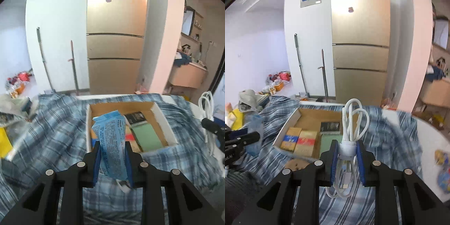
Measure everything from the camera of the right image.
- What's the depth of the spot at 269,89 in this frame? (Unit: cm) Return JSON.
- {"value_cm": 224.8}
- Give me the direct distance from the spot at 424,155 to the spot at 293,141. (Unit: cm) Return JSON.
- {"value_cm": 43.1}
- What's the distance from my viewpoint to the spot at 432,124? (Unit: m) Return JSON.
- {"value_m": 1.231}
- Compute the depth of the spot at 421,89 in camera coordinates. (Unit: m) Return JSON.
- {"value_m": 1.023}
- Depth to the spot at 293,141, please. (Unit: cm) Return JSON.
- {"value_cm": 30.1}
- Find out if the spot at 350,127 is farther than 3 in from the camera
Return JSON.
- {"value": true}
